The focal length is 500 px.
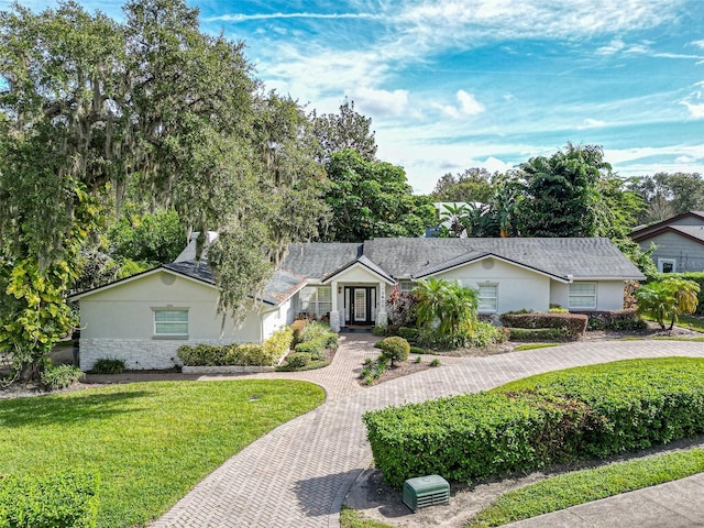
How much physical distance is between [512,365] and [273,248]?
30.8ft

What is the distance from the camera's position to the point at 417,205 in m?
38.2

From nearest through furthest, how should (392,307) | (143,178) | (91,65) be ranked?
1. (91,65)
2. (143,178)
3. (392,307)

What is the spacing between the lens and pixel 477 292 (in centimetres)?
2148

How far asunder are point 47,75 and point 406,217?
26.9 metres

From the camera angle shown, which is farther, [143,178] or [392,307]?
[392,307]

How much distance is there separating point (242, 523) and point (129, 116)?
1071 centimetres

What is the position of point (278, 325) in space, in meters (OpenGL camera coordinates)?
(-3.11, -2.59, -21.11)

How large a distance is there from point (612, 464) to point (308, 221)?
42.8 feet

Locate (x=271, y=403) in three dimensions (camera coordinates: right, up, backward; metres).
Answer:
(-2.27, -3.90, -13.92)

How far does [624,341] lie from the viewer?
806 inches

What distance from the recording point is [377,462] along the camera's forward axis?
8859 millimetres

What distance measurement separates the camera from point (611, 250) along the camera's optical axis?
26.6m

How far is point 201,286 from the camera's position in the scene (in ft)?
60.8

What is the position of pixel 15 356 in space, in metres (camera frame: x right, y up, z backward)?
(-10.57, -2.92, -15.62)

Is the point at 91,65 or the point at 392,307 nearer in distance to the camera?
the point at 91,65

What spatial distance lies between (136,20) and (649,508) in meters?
15.4

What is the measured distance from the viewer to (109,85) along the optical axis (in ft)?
42.2

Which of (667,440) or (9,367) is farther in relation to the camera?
(9,367)

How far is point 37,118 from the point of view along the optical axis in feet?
41.5

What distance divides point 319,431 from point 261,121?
9.76m

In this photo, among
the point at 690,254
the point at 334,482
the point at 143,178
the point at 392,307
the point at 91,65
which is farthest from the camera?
the point at 690,254

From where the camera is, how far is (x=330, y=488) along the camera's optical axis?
352 inches
